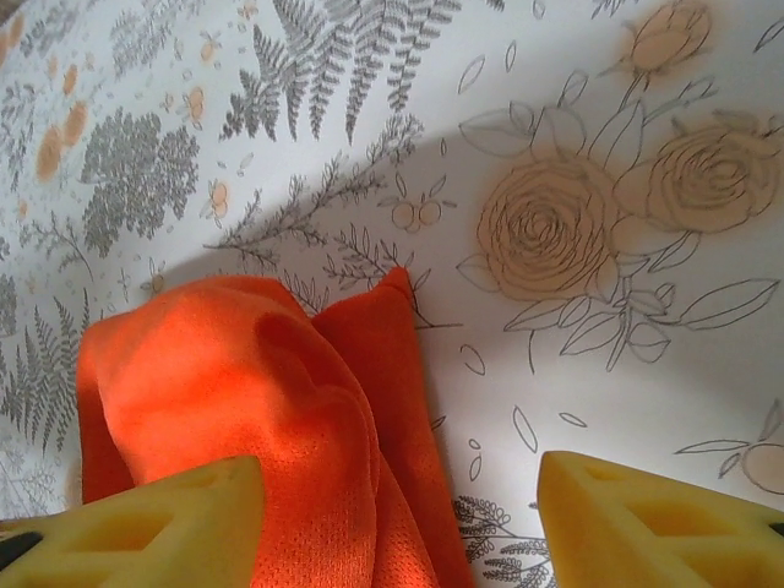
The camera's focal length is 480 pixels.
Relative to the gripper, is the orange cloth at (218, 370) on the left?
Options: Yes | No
Yes
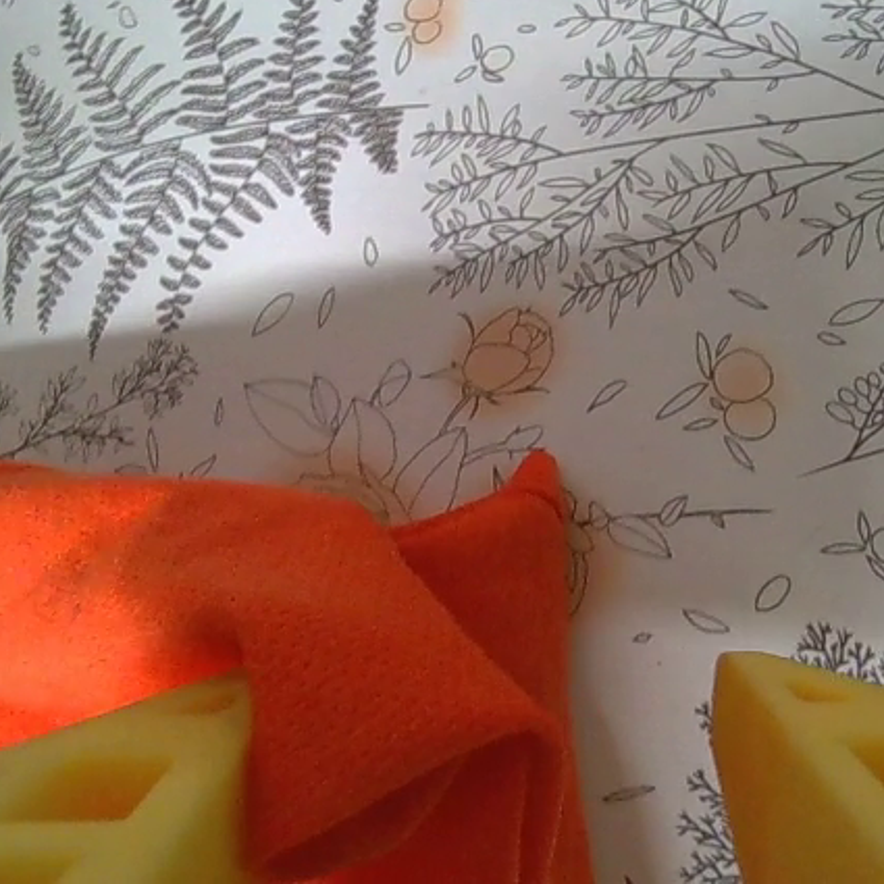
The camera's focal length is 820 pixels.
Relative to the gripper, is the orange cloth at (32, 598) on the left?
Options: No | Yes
Yes
